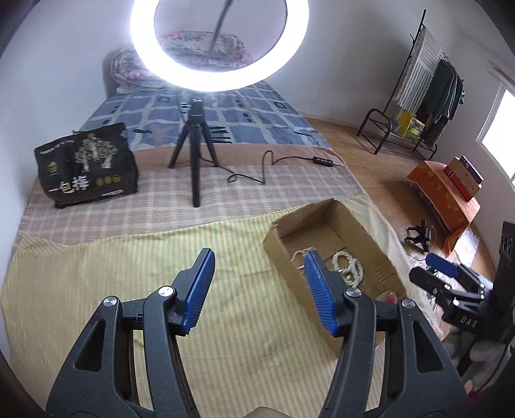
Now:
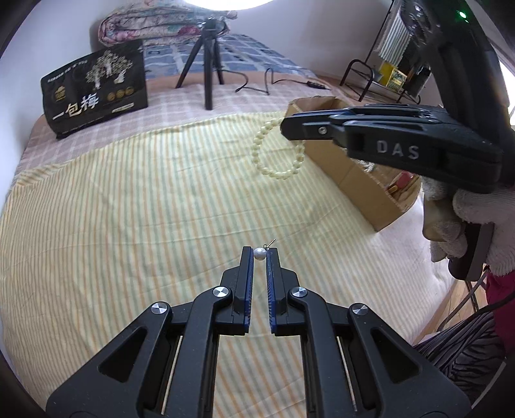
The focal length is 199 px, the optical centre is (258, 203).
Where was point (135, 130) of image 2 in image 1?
[121, 227]
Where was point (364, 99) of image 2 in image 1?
[380, 152]
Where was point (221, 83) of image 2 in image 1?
[215, 165]
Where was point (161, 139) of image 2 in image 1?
[143, 247]
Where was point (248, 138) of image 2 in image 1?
[225, 256]
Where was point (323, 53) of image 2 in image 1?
[342, 101]
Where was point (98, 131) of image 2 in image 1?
[90, 216]
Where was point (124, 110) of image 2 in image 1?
[114, 194]
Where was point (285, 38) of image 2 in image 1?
[304, 84]
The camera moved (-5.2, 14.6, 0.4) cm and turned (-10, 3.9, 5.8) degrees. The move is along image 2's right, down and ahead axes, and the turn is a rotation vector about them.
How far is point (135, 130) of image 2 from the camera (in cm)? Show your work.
In image 1: (121, 227)
Lens distortion: too large to triangulate
Depth ≈ 28.0 cm
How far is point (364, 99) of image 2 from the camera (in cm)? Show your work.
In image 1: (380, 152)
Lens distortion: too large to triangulate
Depth ≈ 161.1 cm
